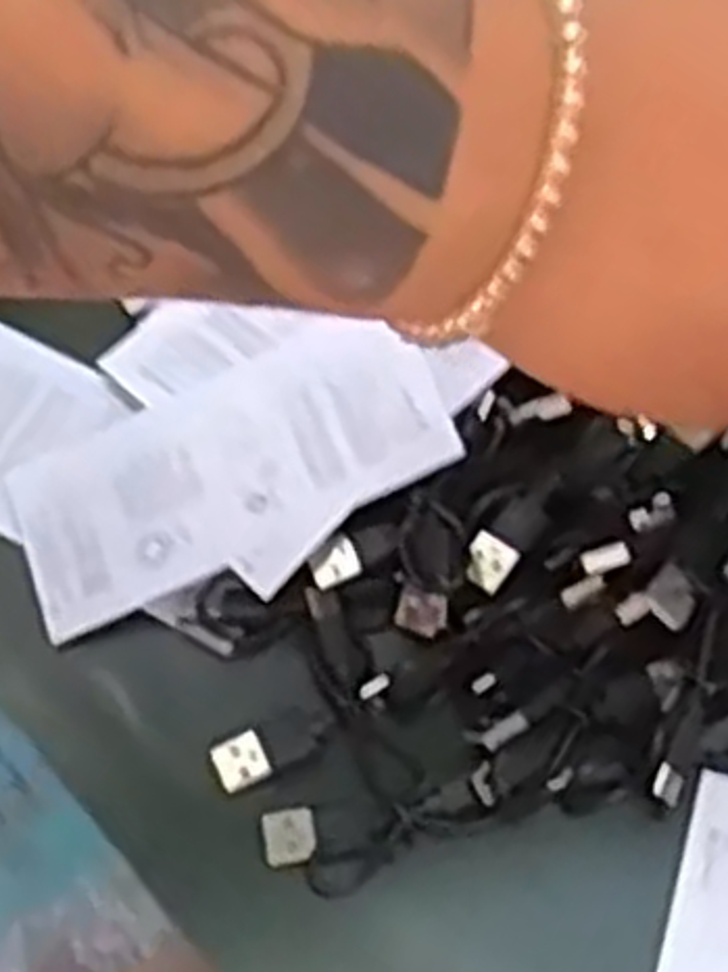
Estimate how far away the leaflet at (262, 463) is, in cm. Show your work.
Opposite edges: (34, 587), (438, 388)
Real size ≈ 12.1 cm
Size in the image = sqrt((438 - 34)^2 + (587 - 388)^2) = 450 px
Focal length ≈ 1510 px
Depth = focal length * real size / size in the image = 1510 * 12.1 / 450 = 40.6 cm
